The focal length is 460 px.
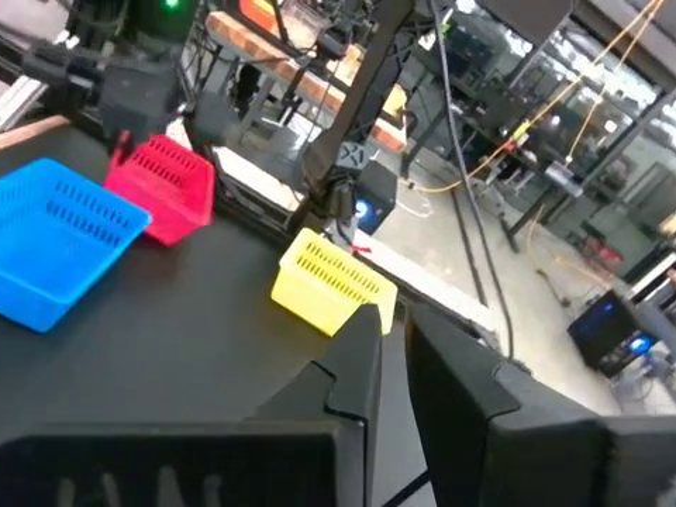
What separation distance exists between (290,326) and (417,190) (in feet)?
11.81

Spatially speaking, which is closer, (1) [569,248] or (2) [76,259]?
(2) [76,259]

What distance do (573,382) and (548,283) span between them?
138.1 cm

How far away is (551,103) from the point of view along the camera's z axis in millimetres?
3615

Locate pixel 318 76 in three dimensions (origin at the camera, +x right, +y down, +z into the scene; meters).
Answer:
(-0.061, -0.582, 1.523)

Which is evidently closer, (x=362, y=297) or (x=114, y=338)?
(x=114, y=338)

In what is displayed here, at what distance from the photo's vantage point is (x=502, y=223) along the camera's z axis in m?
4.47

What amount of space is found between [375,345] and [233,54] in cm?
162.9

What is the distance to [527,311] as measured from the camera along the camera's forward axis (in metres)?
3.27

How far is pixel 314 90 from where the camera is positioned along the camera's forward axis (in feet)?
4.93

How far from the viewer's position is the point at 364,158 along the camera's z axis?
596 millimetres

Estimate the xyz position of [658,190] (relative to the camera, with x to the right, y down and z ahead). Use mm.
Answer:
(2709, -530, 3746)

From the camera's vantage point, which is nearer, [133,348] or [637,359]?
[133,348]

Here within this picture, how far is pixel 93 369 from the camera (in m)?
0.38

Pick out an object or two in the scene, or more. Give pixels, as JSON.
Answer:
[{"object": "basket", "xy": [164, 183]}]

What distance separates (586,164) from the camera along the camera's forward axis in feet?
12.27

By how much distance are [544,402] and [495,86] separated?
4068 millimetres

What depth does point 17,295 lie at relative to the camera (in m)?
0.34
